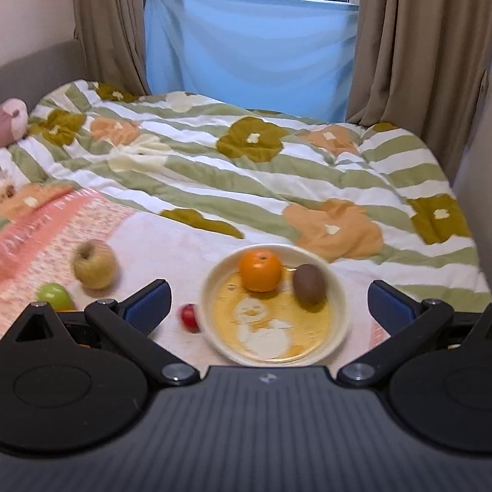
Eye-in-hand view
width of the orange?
2.3 in
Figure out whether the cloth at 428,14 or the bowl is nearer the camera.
The bowl
